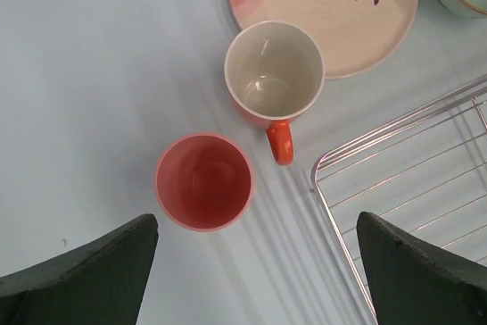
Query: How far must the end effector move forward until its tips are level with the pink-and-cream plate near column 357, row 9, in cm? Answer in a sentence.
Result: Ignoring sideways offset, the pink-and-cream plate near column 357, row 9 is ahead of the fingertips along the tool axis by 31.0 cm.
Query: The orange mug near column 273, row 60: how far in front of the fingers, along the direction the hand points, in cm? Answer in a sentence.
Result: The along-axis distance from the fingertips to the orange mug near column 273, row 60 works out to 22.9 cm.
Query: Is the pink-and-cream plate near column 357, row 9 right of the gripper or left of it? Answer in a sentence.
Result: In this image, the pink-and-cream plate near column 357, row 9 sits on the gripper's right.
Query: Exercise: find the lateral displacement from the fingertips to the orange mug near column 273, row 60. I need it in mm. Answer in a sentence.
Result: The left/right displacement of the orange mug near column 273, row 60 relative to the tool tip is 16 mm right.
